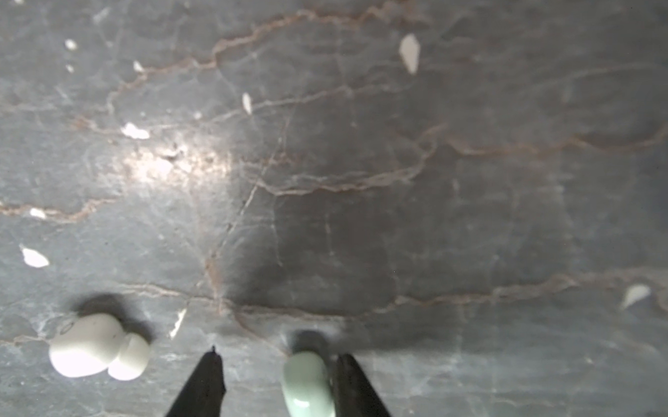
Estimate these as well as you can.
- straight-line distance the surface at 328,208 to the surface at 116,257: 6.1 cm
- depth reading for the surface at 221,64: 6.2 cm
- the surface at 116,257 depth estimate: 8.7 cm
